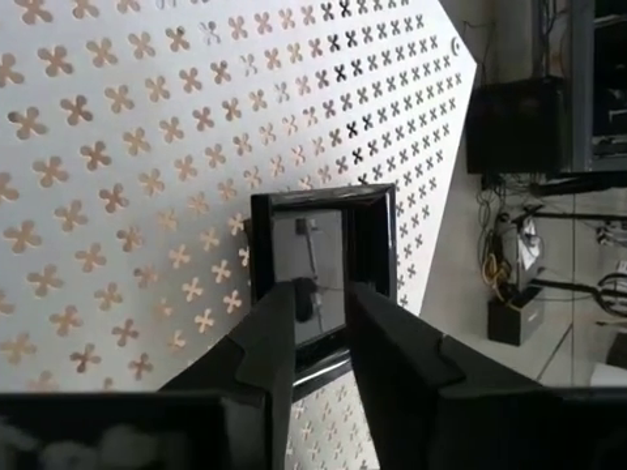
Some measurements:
### Give an estimate of the distance between the point at (597, 128) and the point at (183, 313). (in m)
3.04

### distance camera the white rack at (69, 196)
(in m)
0.10

### Can you tell me whether the point at (564, 315) or the point at (597, 128) is closer to the camera?
point at (597, 128)

### Not the pixel distance, the real one: how far is the white rack at (69, 196) from the point at (610, 263)? (in m)
4.32

### Looking at this photo, what's the depth of the point at (101, 204)? (in m)
0.10

